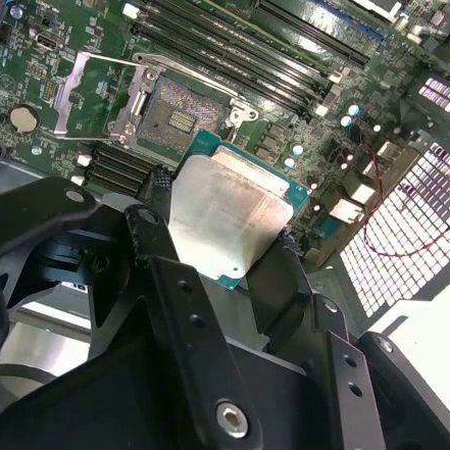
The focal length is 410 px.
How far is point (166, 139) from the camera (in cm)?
32.2
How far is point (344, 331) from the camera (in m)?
0.108
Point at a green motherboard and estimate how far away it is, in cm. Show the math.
Pixel: (107, 86)
Edge pixels: (4, 123), (397, 123)
Span in the image = 397 - 4 = 393 px
Real span ≈ 30.9 cm
Depth = focal length * real span / span in the image = 410 * 30.9 / 393 = 32.2 cm
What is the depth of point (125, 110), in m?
0.306
